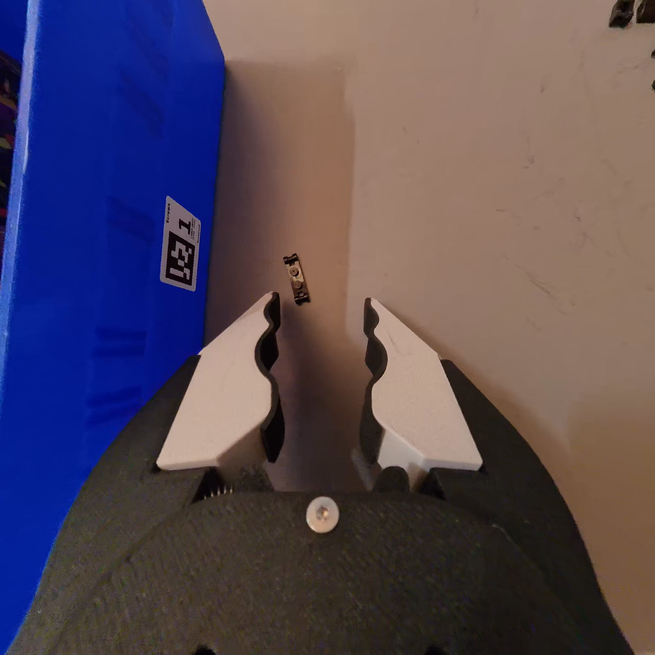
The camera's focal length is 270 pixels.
Seen from the camera, of the point at (77, 393) and the point at (178, 149) the further one is the point at (178, 149).
The point at (361, 119) and the point at (77, 393) are 18.9 cm apart.
The depth of the point at (381, 277) is 15.6 cm.
The distance from the point at (6, 49) to the point at (178, 149) is 14.8 cm.
Going straight from the point at (243, 595) to the point at (330, 62) covers 23.6 cm.
The depth gap between the point at (243, 595) and the farther point at (6, 49) is 12.2 cm.
As far as I can tell, the point at (330, 62) is 16.6 cm from the camera.
